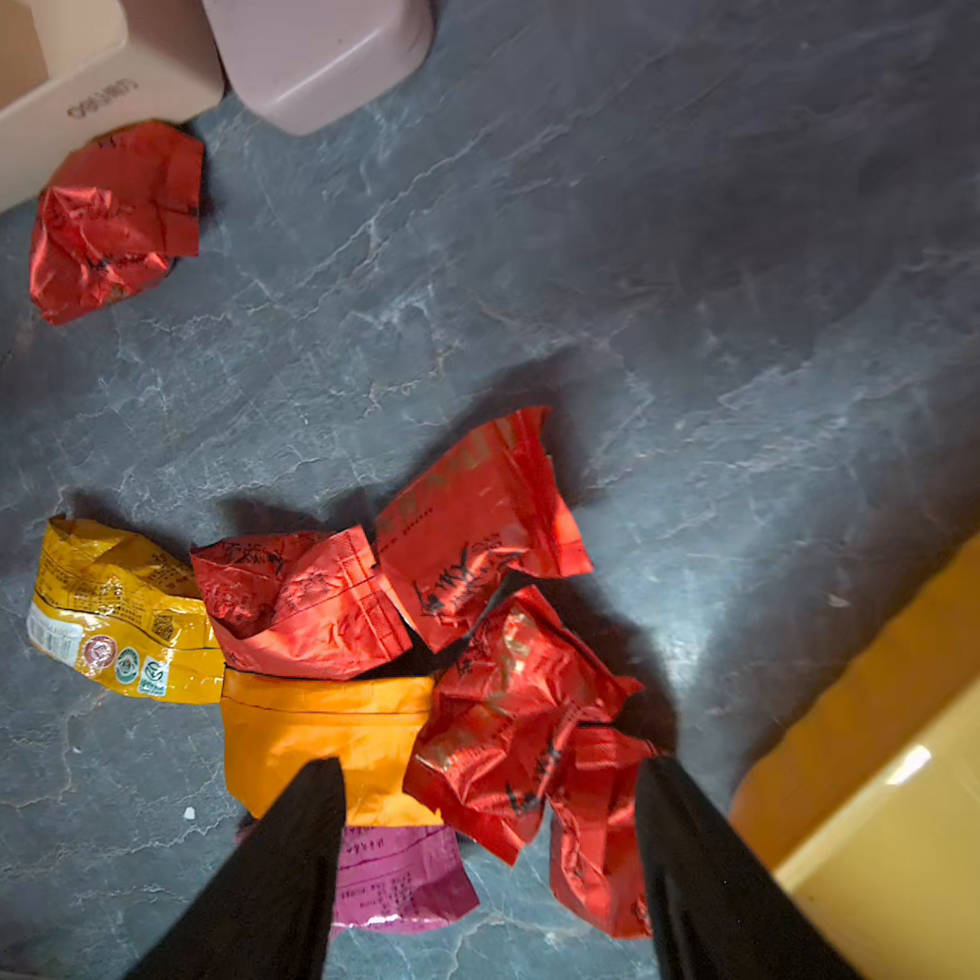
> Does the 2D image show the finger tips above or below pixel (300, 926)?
above
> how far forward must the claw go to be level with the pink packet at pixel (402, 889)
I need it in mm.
about 66 mm
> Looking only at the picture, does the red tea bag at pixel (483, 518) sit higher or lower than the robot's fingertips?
higher
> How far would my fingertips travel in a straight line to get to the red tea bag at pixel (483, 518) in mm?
about 92 mm
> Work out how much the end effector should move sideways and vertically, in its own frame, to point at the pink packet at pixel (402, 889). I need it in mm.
33 mm left, 146 mm down
